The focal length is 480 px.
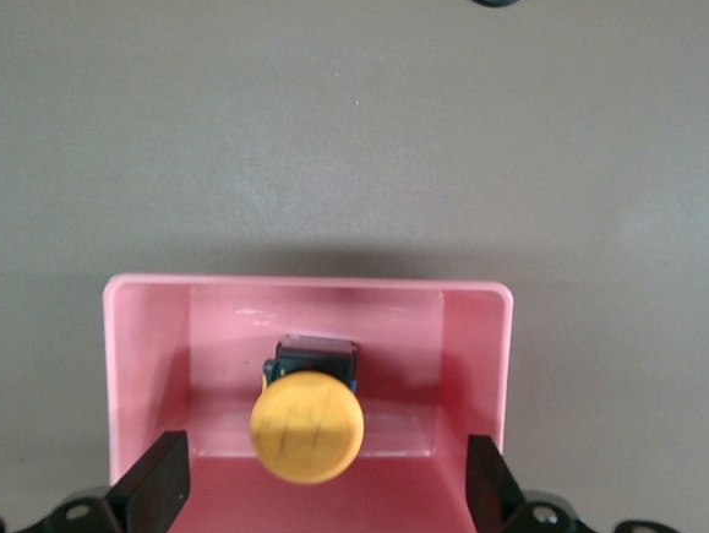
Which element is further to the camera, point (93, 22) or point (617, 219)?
point (617, 219)

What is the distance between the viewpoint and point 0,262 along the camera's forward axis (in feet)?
0.742

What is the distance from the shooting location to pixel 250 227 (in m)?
0.232

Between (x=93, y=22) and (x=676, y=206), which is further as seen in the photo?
(x=676, y=206)

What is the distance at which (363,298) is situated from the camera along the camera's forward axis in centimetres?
23.7

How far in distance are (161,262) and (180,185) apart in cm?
3.8

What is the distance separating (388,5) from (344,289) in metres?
0.139

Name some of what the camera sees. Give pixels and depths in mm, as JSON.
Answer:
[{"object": "pink tray", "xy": [140, 346], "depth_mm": 182}, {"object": "yellow cap", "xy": [307, 427], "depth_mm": 159}]

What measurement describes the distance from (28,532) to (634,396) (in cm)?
26.8

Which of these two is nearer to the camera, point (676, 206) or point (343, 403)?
point (343, 403)

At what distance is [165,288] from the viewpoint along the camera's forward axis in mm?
201

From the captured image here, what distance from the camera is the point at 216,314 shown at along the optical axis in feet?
0.763

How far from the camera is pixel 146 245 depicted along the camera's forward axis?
0.753ft

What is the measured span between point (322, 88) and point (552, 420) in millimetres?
208

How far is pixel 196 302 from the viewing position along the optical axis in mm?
232

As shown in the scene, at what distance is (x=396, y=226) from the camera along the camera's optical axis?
0.236 m

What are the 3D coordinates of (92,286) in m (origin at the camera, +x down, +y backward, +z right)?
(0.009, -0.229, -0.126)

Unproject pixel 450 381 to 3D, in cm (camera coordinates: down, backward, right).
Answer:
(5.6, -22.8, 4.6)
